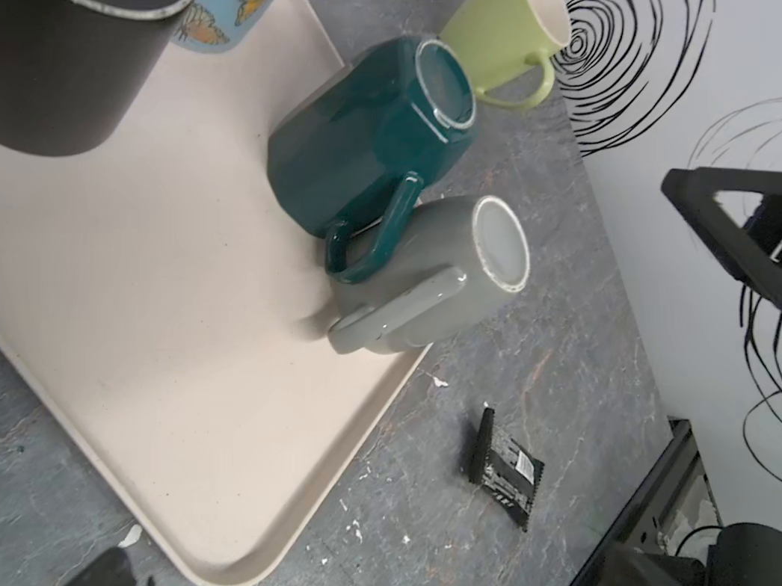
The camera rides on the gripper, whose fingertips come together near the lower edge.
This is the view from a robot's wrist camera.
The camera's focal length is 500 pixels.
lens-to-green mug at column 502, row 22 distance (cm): 41.6
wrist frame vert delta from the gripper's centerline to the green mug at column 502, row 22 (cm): up by 8.3
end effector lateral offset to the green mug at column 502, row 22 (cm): right by 11.4
